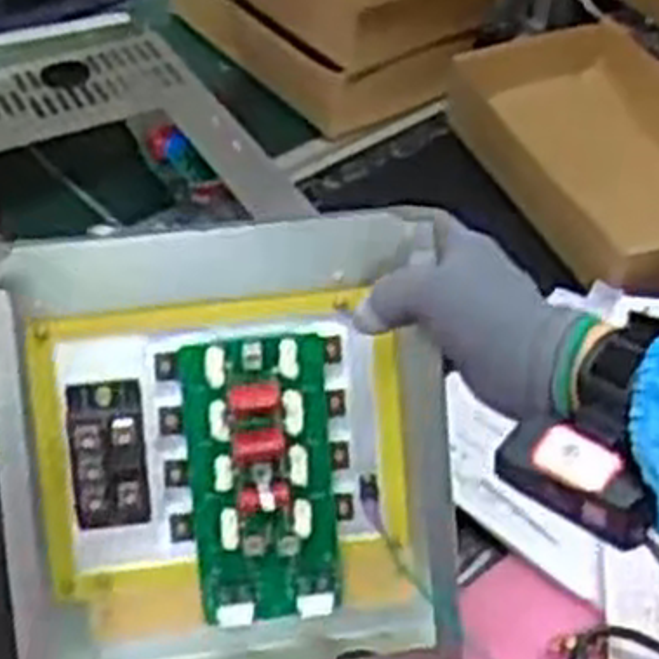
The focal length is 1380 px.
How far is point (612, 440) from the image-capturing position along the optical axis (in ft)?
1.993

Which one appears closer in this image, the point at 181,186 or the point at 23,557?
the point at 23,557

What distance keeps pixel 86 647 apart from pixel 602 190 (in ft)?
1.963

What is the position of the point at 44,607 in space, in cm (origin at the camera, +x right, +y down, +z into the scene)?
(-15.4, 15.0, 76.1)

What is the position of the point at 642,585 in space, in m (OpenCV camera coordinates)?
(0.172, 0.140, 0.763)

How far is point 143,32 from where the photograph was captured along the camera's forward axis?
1.096 metres

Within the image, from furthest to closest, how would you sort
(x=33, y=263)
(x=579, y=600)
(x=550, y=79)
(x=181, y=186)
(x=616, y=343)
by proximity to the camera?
(x=550, y=79), (x=181, y=186), (x=579, y=600), (x=33, y=263), (x=616, y=343)

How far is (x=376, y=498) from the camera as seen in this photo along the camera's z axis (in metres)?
0.763

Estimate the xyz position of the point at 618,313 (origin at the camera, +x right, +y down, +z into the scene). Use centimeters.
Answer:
(19.7, -1.1, 93.8)

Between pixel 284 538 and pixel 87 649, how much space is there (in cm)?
12.2

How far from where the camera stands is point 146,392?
74.3cm

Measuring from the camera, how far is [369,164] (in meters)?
1.082

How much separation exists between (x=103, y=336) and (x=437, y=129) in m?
0.461

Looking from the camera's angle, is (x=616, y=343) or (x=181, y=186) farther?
(x=181, y=186)

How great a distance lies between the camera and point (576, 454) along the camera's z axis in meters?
0.603

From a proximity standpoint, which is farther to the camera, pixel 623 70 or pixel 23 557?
pixel 623 70

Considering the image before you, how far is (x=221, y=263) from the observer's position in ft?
2.359

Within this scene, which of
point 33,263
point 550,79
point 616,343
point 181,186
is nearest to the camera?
point 616,343

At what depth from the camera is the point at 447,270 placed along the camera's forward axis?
0.679m

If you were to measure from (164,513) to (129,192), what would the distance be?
13.65 inches

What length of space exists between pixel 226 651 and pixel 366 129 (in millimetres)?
495

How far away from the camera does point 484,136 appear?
108.8 centimetres

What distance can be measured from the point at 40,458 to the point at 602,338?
1.009 feet
